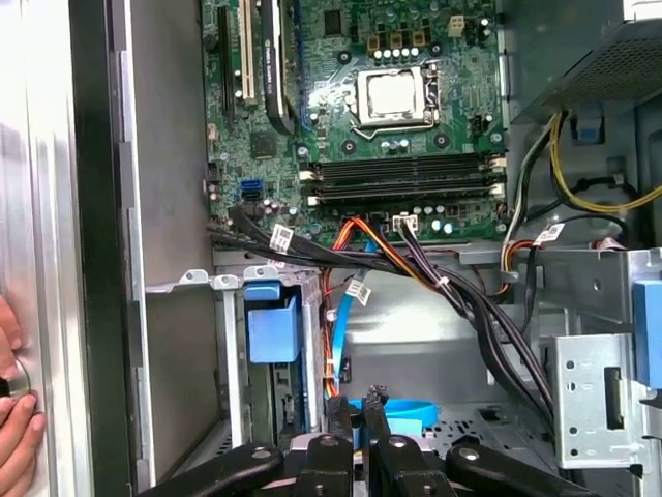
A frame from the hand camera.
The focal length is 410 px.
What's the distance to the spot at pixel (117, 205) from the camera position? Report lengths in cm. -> 19.0 cm
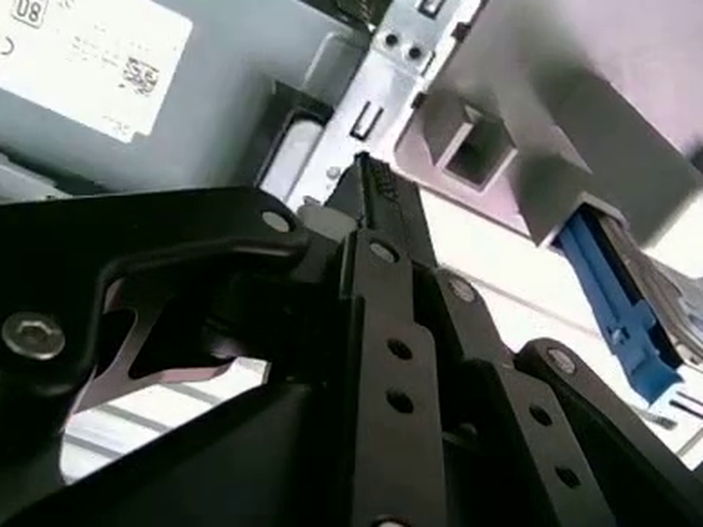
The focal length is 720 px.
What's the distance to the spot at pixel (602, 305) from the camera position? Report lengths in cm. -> 30.8 cm
